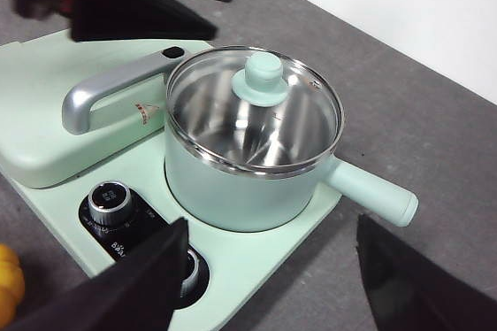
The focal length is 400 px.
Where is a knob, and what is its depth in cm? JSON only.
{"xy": [110, 205], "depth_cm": 32.8}
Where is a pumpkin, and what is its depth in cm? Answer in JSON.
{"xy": [3, 276], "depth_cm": 30.0}
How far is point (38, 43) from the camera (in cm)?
43.4
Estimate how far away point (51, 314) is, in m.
0.07
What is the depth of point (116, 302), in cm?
7.7
